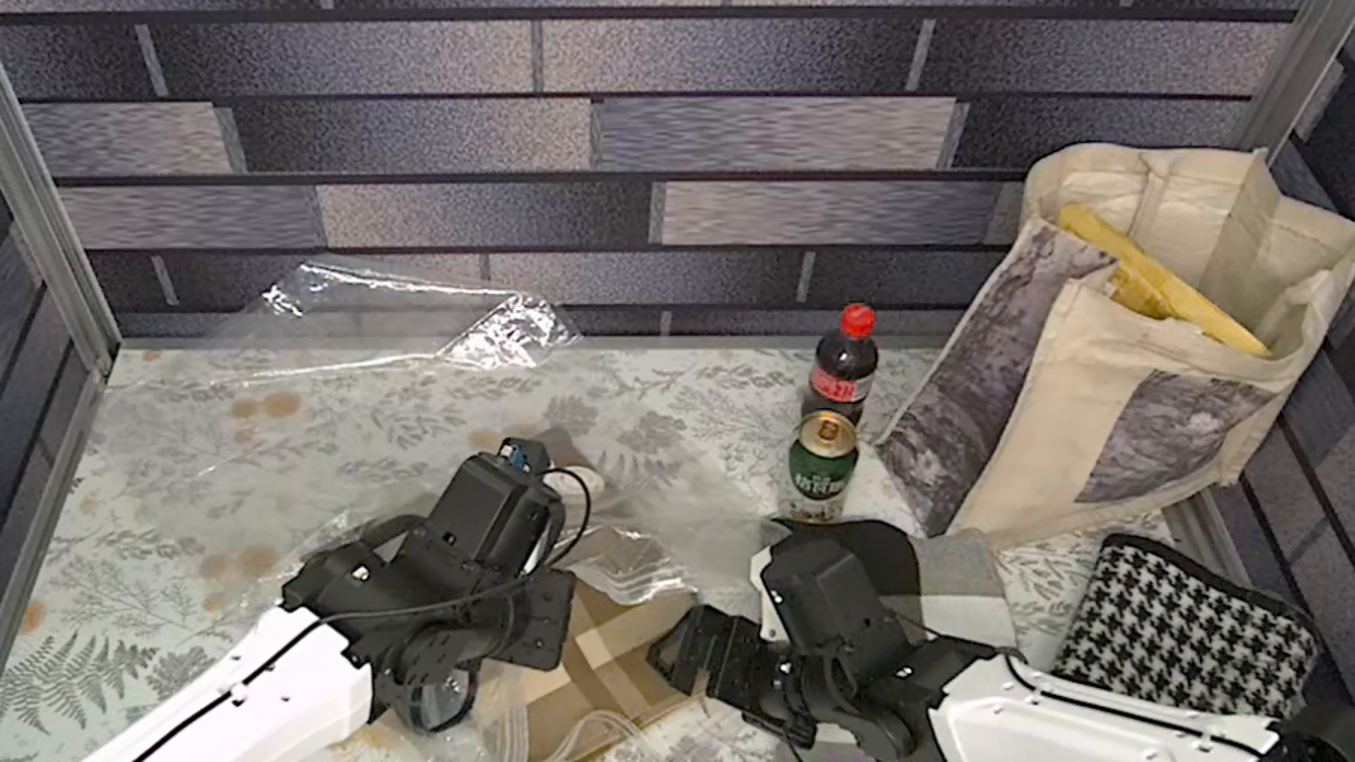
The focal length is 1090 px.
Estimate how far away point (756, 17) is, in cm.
98.6
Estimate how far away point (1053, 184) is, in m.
1.032
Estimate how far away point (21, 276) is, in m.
1.119
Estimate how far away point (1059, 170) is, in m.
1.030
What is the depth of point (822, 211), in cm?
115.5
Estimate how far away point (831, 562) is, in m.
0.713
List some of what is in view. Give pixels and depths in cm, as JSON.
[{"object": "green drink can", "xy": [824, 457], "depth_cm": 99.2}, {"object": "beige canvas tote bag", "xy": [1158, 304], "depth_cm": 92.0}, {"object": "yellow object in tote", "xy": [1132, 279], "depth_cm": 93.3}, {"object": "dark soy sauce bottle", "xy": [843, 374], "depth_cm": 107.0}]
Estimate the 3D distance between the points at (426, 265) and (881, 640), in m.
0.683
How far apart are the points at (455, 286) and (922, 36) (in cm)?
52.7
